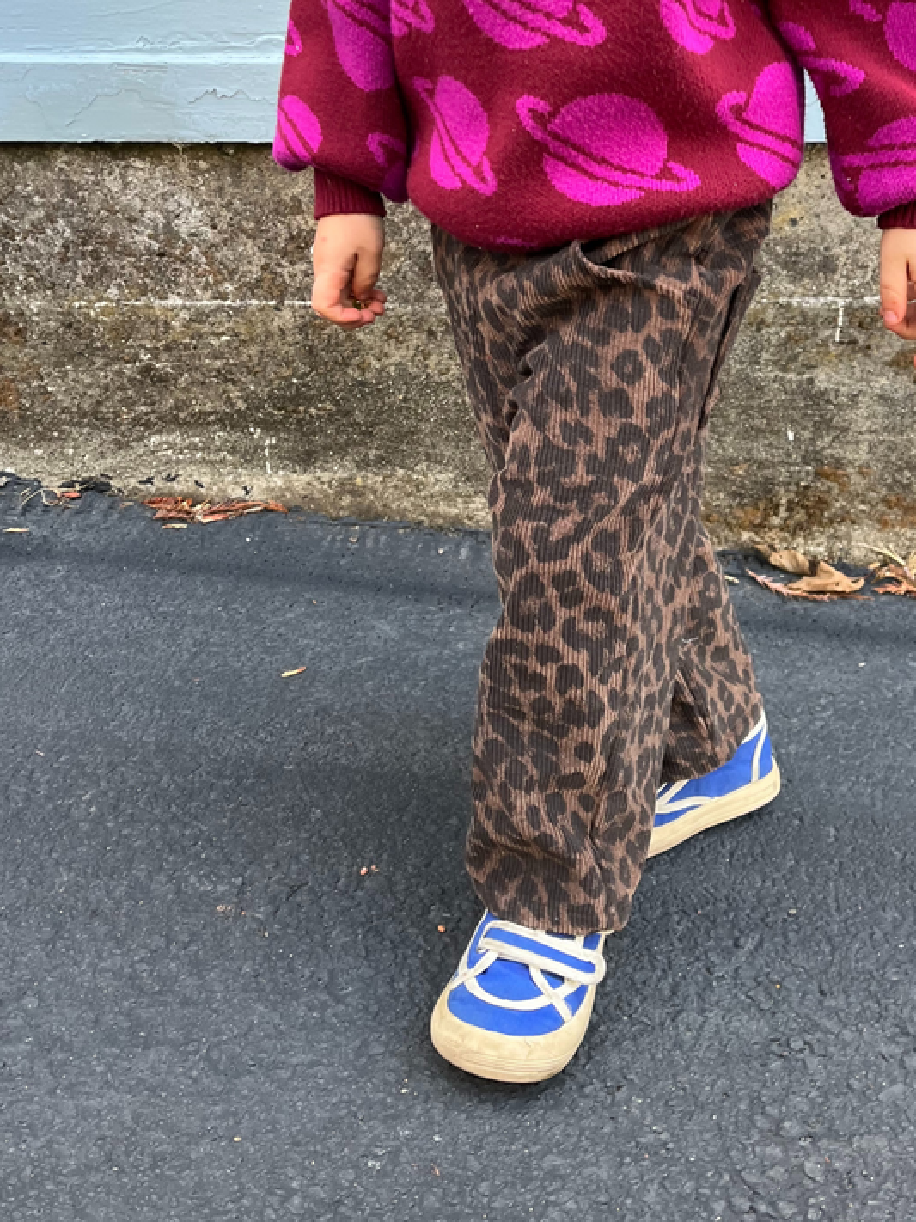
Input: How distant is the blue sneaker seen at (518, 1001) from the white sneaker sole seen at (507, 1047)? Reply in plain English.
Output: The real-world distance between the white sneaker sole seen at (507, 1047) and the blue sneaker seen at (518, 1001) is approximately 0.028 m.
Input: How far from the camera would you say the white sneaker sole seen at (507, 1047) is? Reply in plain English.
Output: Measured from the camera, the white sneaker sole seen at (507, 1047) is 0.973 m away.
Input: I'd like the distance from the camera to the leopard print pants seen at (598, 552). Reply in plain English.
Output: From where the picture was taken, the leopard print pants seen at (598, 552) is about 0.921 m away.
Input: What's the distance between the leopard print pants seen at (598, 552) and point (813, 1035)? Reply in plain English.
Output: The segment joining the leopard print pants seen at (598, 552) and point (813, 1035) has a length of 0.308 m.
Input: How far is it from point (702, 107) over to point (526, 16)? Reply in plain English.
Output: As the crow flies, point (702, 107) to point (526, 16) is 0.094 m.
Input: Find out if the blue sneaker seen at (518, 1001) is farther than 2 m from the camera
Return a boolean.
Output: False
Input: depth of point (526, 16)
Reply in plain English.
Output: The depth of point (526, 16) is 0.869 m.
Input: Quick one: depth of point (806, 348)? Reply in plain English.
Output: The distance from the camera to point (806, 348) is 1.456 m.
